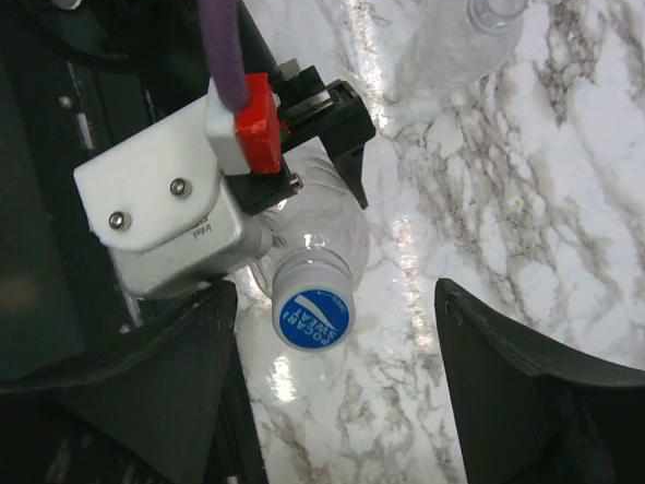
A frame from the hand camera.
Q1. What depth would a depth sensor at the camera report for the white-sided bottle cap? Roughly is fine. Spell it out.
A1. Fifteen centimetres

